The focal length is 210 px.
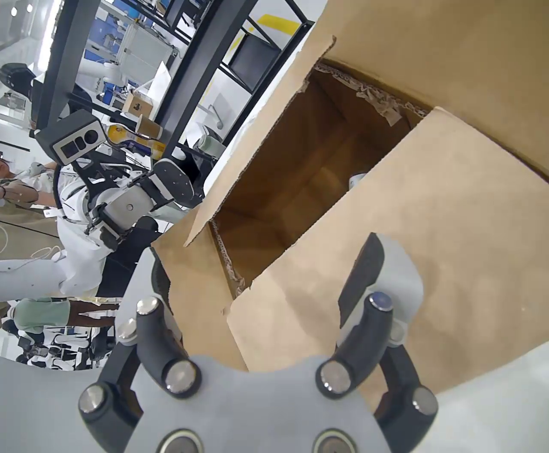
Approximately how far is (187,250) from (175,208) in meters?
1.25

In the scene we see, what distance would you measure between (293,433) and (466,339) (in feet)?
0.35

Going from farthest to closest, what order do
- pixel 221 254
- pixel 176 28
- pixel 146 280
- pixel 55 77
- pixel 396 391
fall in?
pixel 176 28 > pixel 55 77 > pixel 221 254 > pixel 146 280 > pixel 396 391

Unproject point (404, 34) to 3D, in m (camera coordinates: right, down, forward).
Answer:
(0.098, -0.139, 0.137)

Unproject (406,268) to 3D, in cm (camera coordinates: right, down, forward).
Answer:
(5.4, 1.8, 8.0)

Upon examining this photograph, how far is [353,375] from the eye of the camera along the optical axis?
0.06m

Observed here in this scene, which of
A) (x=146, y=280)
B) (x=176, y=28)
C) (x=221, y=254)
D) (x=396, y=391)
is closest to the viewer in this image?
(x=396, y=391)

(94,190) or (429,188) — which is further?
(94,190)

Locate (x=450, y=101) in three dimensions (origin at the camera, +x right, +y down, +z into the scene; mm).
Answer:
(109, -75, 116)

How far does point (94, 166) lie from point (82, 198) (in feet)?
0.18

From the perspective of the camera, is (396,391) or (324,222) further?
(324,222)

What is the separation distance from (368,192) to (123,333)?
156mm

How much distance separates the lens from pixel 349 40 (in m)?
0.17

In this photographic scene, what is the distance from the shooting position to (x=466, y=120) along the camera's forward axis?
0.11 meters

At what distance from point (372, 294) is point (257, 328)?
14.8cm

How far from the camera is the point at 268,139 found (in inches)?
11.10

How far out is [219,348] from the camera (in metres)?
0.21

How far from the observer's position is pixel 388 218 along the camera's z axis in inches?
5.22

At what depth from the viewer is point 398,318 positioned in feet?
0.25

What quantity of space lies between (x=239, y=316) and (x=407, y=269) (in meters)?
0.17

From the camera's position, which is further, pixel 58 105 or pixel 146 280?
pixel 58 105

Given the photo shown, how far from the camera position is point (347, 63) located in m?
0.17

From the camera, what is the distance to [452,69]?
11.5 centimetres
